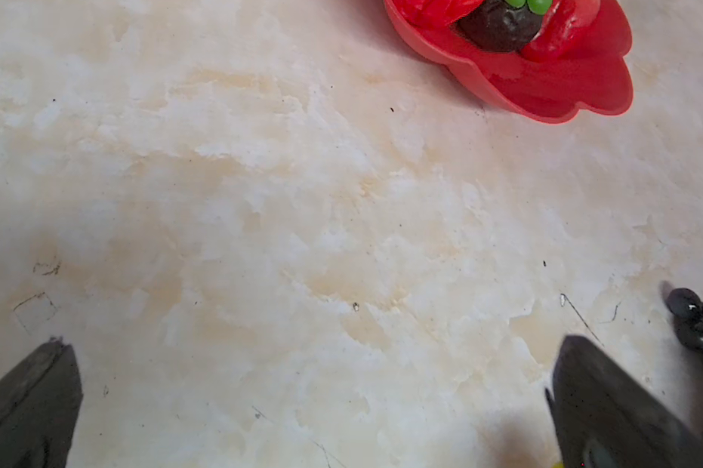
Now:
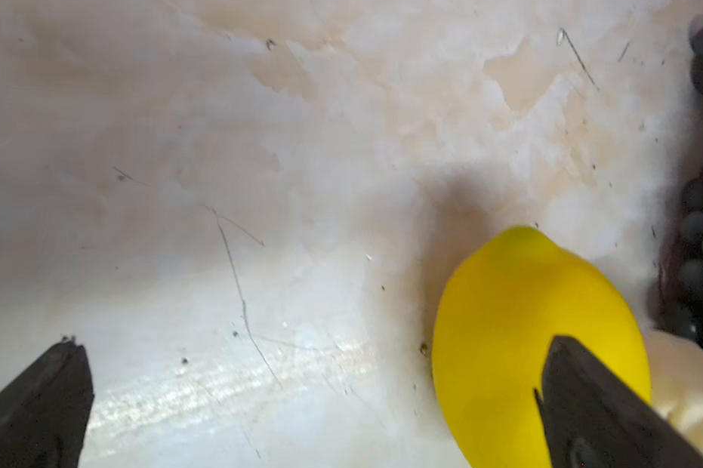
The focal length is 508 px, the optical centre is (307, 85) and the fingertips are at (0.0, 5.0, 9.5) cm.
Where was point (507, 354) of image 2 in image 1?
out of view
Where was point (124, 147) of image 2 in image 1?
[259, 389]
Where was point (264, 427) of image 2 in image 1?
out of view
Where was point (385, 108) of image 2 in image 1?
[442, 359]
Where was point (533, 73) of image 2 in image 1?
[548, 330]
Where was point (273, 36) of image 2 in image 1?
[357, 300]
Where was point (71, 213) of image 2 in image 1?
[223, 446]
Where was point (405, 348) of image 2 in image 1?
out of view
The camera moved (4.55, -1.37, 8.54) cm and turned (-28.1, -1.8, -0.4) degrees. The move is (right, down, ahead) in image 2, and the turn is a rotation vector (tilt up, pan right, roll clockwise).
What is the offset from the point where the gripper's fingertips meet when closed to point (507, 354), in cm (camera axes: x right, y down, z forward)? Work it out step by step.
Same point in image 1: out of view, so can't triangulate
Depth by eye ≈ 15.7 cm
Right of the camera ≈ 6.2 cm
Down from the camera ≈ 7.8 cm
Offset = (right, down, depth) − fingertips = (6.2, 7.8, 15.7) − (0.0, 5.0, 9.5) = (6.2, 2.8, 6.2) cm
If I closed now, would that point be between the fingertips? no
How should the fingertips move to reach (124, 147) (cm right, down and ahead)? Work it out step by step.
Same point in image 1: (259, 389)
Lens distortion: small
With the camera's turn undone = (259, 389) rotated by (28.1, 1.8, 0.4) degrees = (280, 109)
Parallax in x = 280 − 124 = 156 px
Pixels from centre = 280 − 307 = -27 px
Depth = (focal length × move right − pixels from centre × move ahead) ÷ parallax = (508 × 4.55 − (-27) × 8.54) ÷ 156 = (2311.4 − (-230.58)) ÷ 156 = 2541.98 ÷ 156 = 16.3 cm
Right of the camera = (x − centre x) × depth ÷ focal length = (124 − 307) × 16.3 ÷ 508 = -5.9 cm
Down from the camera = (y − centre y) × depth ÷ focal length = (147 − 85) × 16.3 ÷ 508 = 2.0 cm
Offset = (right, down, depth) − fingertips = (-5.9, 2.0, 16.3) − (0.0, 5.0, 9.5) = (-5.9, -3.0, 6.8) cm
If I closed now, would that point be between the fingertips? no
